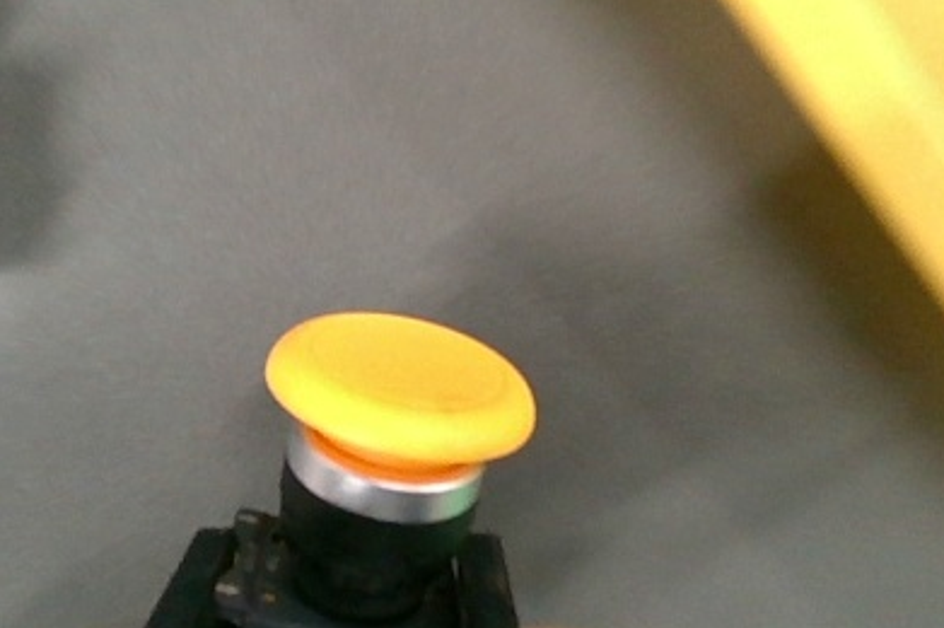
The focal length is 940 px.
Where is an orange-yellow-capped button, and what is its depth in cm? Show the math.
Location: (406, 392)
Opposite edges: (273, 349), (528, 434)
Apparent span = √((528 - 273)² + (434 - 349)²) = 269 px
Actual span ≈ 3.9 cm
Distance from the camera = focal length × actual span / apparent span = 940 × 3.9 / 269 = 13.6 cm
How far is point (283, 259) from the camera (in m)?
0.178
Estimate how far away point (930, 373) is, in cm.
18.5
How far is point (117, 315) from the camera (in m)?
0.181
